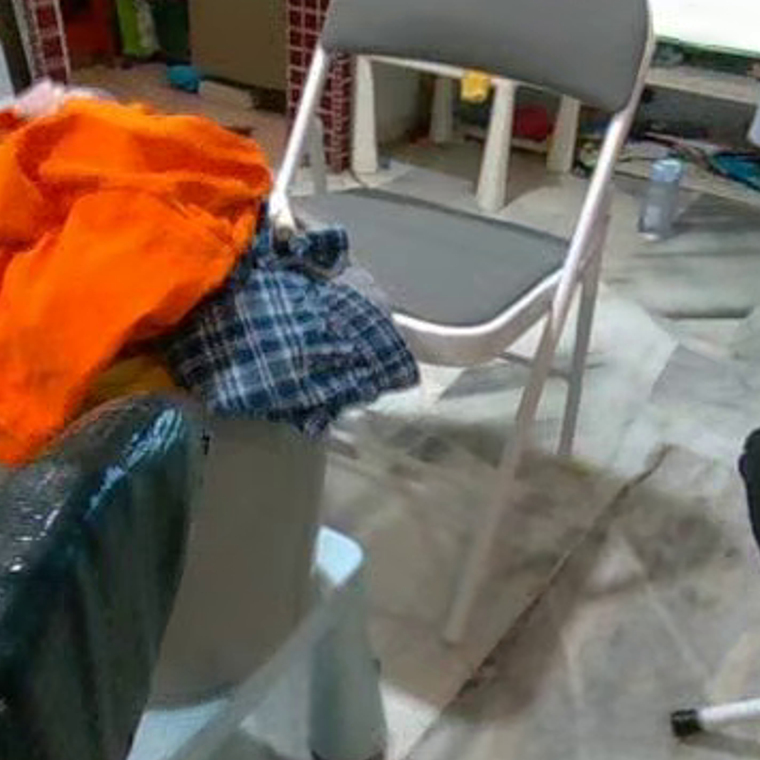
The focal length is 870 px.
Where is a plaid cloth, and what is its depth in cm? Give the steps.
Position in the image: (285, 344)
Edges: (237, 265), (326, 428)
Apparent span = sqrt((326 - 237)**2 + (428 - 265)**2) = 186 px
True span ~ 10.6 cm
Distance = focal length * true span / apparent span = 870 * 10.6 / 186 = 49.6 cm
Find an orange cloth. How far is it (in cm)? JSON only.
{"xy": [48, 250], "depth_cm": 44.4}
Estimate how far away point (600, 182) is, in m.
1.007
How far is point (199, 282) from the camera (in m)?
0.441
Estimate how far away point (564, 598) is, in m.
1.169
